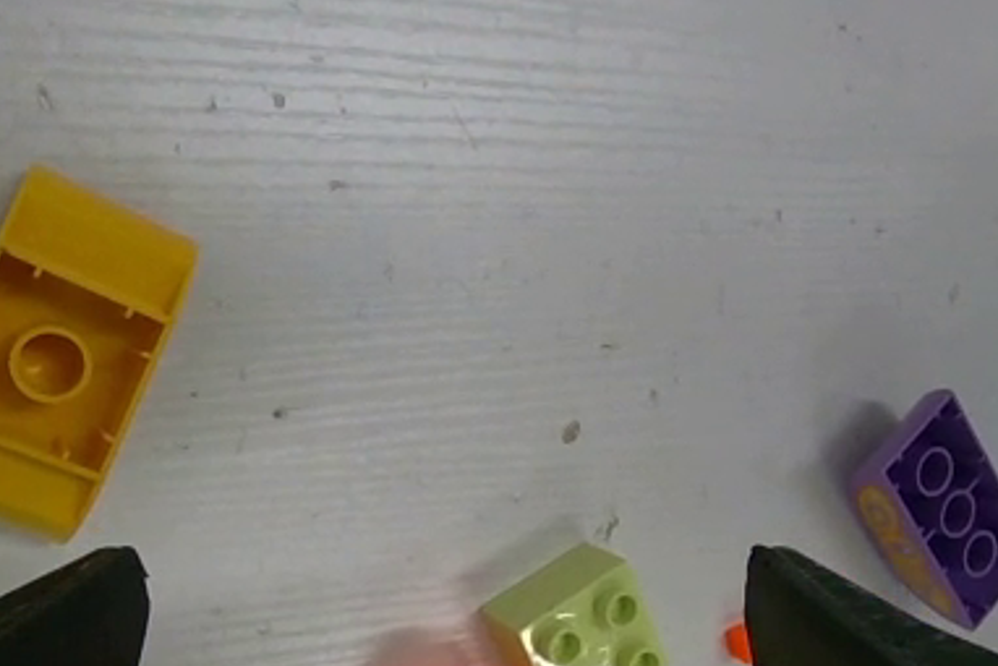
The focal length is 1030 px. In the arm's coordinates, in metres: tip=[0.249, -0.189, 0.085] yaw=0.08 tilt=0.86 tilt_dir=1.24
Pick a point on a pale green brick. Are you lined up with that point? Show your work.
Pale green brick: pixel (570, 628)
Where the gripper would land, going straight down: (301, 498)
Offset right in the picture: about 0.054 m
Offset up in the picture: about -0.030 m
Picture right, in the arm's axes = (cos(yaw), sin(yaw)) = (cos(0.08), sin(0.08)) = (0.997, 0.080)
Picture up, in the arm's axes = (-sin(yaw), cos(yaw)) = (-0.080, 0.997)
Move = offset right * picture right + offset up * picture up = 0.054 * (0.997, 0.080) + (-0.030) * (-0.080, 0.997) = (0.056, -0.026) m
Target = tip + move = (0.249, -0.189) + (0.056, -0.026) = (0.305, -0.215) m
Distance to move = sqrt(0.056^2 + (-0.026)^2) = 0.062 m
Lined up (within 0.02 m)? 0.062 >= 0.02, so no
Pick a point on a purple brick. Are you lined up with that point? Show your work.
Purple brick: pixel (931, 502)
Where the gripper would land, going straight down: (301, 498)
Offset right in the picture: about 0.168 m
Offset up in the picture: about -0.011 m
Picture right, in the arm's axes = (cos(yaw), sin(yaw)) = (cos(0.08), sin(0.08)) = (0.997, 0.080)
Picture up, in the arm's axes = (-sin(yaw), cos(yaw)) = (-0.080, 0.997)
Move = offset right * picture right + offset up * picture up = 0.168 * (0.997, 0.080) + (-0.011) * (-0.080, 0.997) = (0.168, 0.002) m
Target = tip + move = (0.249, -0.189) + (0.168, 0.002) = (0.417, -0.187) m
Distance to move = sqrt(0.168^2 + 0.002^2) = 0.168 m
Lined up (within 0.02 m)? 0.168 >= 0.02, so no
